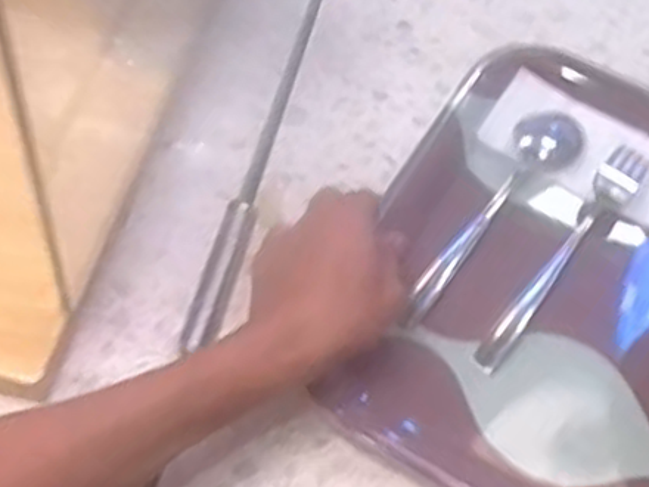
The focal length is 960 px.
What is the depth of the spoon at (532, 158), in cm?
58.8
